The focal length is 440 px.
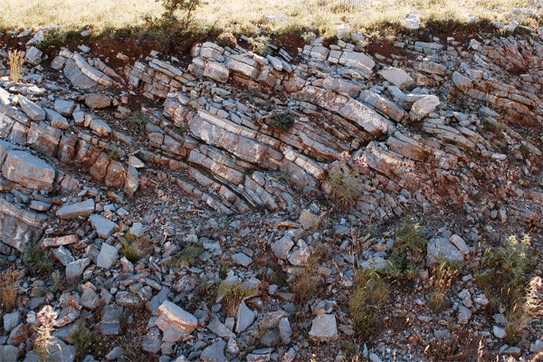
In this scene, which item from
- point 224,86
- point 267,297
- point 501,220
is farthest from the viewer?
point 224,86

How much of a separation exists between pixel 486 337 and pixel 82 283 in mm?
5414

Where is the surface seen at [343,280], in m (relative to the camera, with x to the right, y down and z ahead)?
(1.02, 1.40, 6.22)

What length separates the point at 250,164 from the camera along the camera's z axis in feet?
26.3

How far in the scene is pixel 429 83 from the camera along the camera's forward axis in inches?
357

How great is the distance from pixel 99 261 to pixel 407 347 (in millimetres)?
4387

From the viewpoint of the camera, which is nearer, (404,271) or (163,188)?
(404,271)

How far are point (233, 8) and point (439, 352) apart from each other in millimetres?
9512

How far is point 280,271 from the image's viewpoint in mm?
6457

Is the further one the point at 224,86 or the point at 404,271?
the point at 224,86

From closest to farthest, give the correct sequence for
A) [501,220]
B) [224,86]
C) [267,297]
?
[267,297] → [501,220] → [224,86]

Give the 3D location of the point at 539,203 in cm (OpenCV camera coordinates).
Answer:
(464, 38, 761)

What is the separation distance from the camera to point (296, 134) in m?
8.17

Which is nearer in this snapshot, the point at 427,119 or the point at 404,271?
the point at 404,271

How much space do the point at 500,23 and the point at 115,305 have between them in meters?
10.3

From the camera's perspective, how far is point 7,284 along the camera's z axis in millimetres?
6090

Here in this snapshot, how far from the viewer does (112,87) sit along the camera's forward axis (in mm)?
8961

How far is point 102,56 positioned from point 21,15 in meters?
3.18

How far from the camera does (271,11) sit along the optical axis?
11352 millimetres

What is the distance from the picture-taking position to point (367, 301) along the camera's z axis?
5930 millimetres

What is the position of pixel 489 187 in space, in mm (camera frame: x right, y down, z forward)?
(3785, 118, 7656)

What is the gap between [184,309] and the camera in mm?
5844

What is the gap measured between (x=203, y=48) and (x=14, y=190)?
457cm
